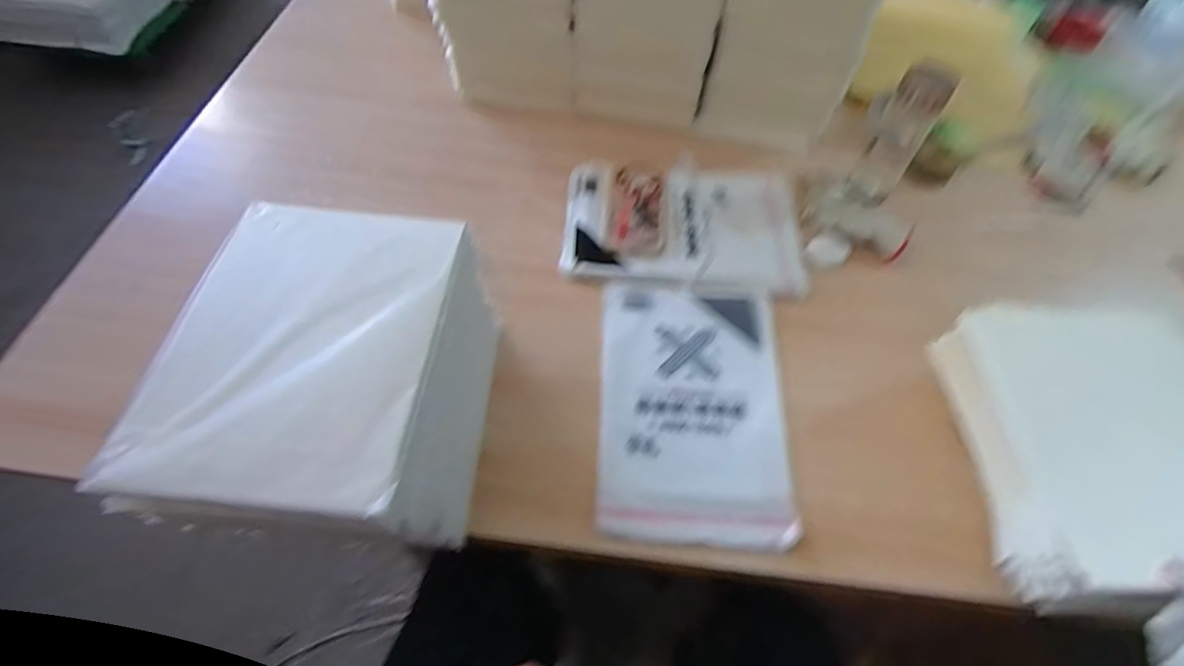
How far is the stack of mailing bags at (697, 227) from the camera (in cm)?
81.9
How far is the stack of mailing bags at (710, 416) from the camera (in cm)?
66.6
